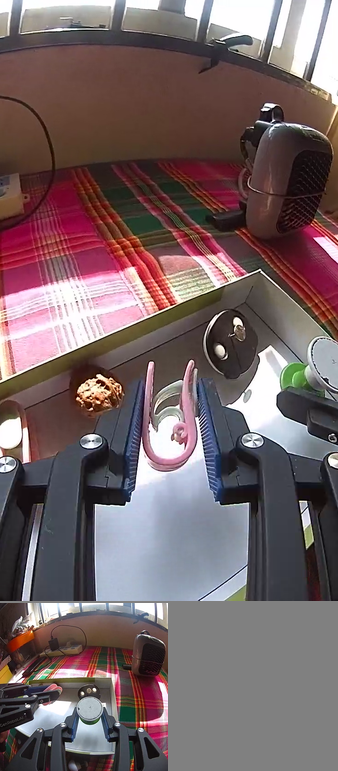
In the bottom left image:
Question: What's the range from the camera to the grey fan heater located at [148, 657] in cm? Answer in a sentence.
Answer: Its depth is about 15.0 cm.

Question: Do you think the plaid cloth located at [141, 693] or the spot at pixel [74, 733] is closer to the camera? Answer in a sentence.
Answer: The spot at pixel [74, 733] is closer.

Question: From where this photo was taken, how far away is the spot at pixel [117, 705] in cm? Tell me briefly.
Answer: Estimated at 15.8 cm.

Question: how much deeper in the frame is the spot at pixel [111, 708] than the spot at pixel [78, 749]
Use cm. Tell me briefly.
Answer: Just about 4.6 cm.

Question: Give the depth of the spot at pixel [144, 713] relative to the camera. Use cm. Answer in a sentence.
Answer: It's 13.0 cm away.

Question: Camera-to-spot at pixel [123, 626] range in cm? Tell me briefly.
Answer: Around 28.2 cm.

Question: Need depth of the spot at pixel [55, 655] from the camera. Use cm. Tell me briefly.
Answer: Somewhere near 38.6 cm.

